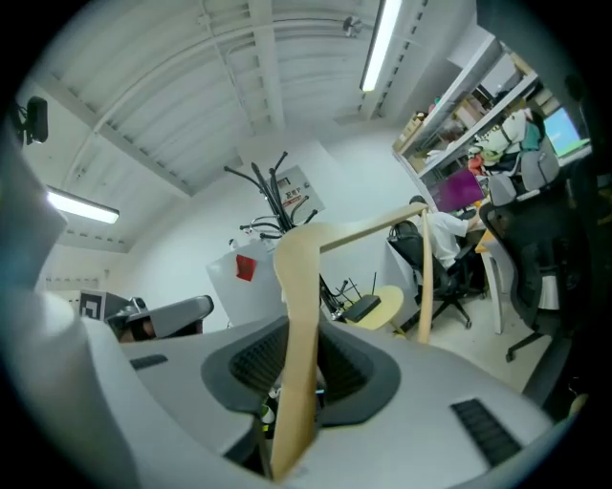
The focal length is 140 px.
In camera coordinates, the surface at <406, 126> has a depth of 130.8 centimeters.
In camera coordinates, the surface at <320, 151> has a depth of 154.0 centimeters.
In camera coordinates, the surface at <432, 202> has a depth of 143.6 centimeters.
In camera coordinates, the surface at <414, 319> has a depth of 125.9 centimeters.
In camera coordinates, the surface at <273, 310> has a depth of 92.6 centimeters.
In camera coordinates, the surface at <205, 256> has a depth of 151.7 centimeters.
